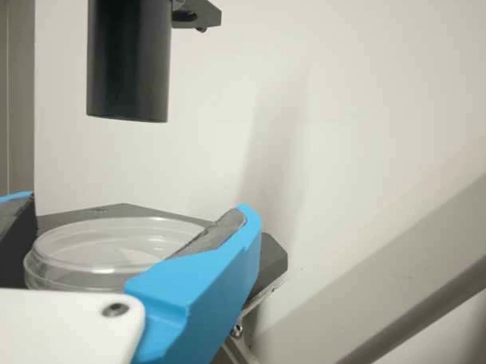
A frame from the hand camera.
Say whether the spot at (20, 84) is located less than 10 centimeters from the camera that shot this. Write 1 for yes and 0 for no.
0
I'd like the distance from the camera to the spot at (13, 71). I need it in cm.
24.8 centimeters
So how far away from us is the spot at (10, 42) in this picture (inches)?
9.7 inches
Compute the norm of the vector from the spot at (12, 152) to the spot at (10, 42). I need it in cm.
7.7 centimeters
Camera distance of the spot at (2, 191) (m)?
0.241 meters
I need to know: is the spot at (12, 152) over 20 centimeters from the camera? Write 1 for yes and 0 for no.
1
